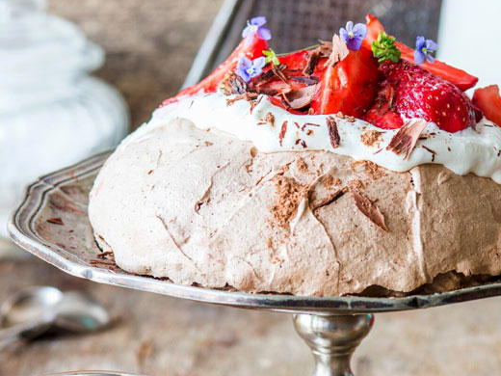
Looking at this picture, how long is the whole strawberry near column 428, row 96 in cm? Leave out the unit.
4.3
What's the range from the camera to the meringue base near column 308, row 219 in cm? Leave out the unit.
62.2
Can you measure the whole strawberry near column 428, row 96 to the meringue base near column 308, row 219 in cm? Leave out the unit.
7.2
